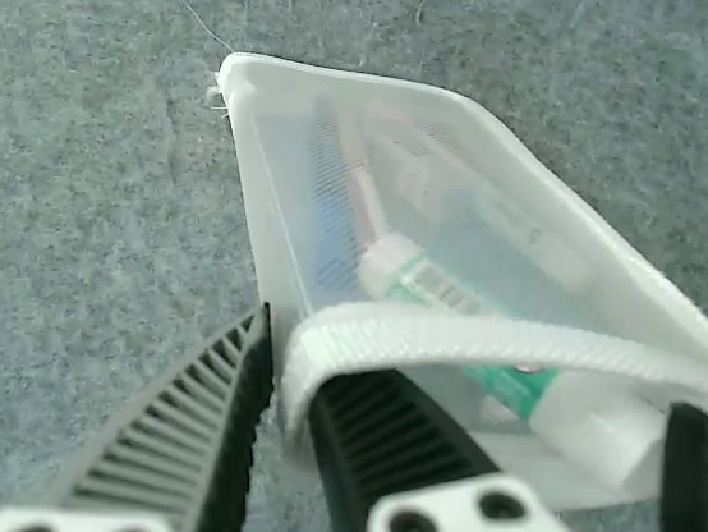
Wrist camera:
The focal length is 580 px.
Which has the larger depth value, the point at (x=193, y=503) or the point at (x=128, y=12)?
My answer is the point at (x=128, y=12).
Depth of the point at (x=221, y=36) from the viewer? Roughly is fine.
Roughly 273 mm from the viewpoint.
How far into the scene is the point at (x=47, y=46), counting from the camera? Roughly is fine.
That's 265 mm.
